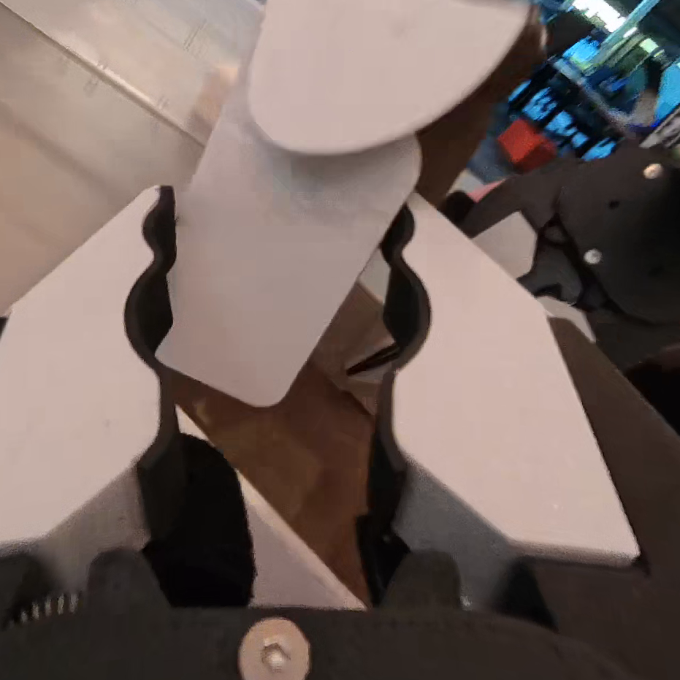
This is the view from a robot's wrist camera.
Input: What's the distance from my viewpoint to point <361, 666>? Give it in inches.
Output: about 2.1in
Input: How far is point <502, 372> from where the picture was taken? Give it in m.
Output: about 0.087m
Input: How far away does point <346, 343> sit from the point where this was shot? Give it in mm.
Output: about 314mm
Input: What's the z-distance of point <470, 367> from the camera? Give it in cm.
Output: about 8.7cm
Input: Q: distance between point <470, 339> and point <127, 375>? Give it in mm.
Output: about 50mm
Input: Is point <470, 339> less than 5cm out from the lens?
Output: no
